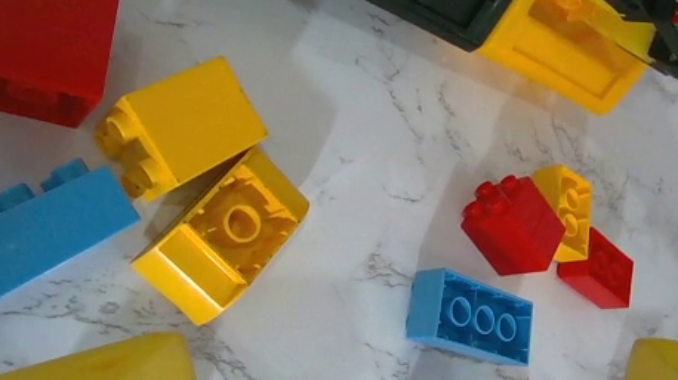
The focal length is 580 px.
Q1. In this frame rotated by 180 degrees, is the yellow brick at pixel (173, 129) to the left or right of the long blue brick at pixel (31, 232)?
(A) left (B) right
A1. (A) left

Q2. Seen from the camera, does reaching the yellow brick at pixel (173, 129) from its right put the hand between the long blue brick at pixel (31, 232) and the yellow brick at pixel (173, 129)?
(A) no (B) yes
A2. (A) no

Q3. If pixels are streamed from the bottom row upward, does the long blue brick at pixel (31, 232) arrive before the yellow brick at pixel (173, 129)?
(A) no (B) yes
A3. (B) yes

